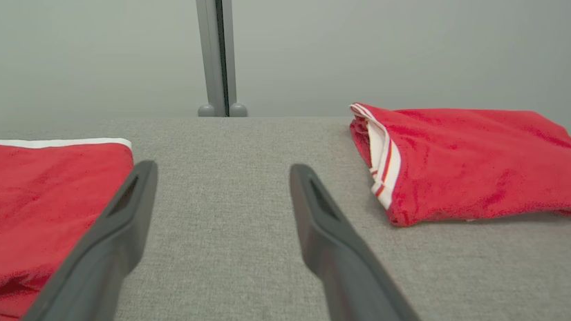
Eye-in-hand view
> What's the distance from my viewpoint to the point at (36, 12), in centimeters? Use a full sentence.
From the viewpoint of this photo, the point at (36, 12) is 60 cm away.
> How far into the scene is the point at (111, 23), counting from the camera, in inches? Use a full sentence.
The point at (111, 23) has a depth from the camera of 24 in.
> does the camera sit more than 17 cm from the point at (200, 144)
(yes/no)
yes
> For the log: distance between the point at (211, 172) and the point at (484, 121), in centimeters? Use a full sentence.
The distance of the point at (211, 172) from the point at (484, 121) is about 29 cm.
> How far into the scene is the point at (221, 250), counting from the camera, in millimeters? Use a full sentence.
The point at (221, 250) lies at roughly 252 mm from the camera.
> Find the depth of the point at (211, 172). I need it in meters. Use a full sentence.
From the viewpoint of this photo, the point at (211, 172) is 0.33 m away.
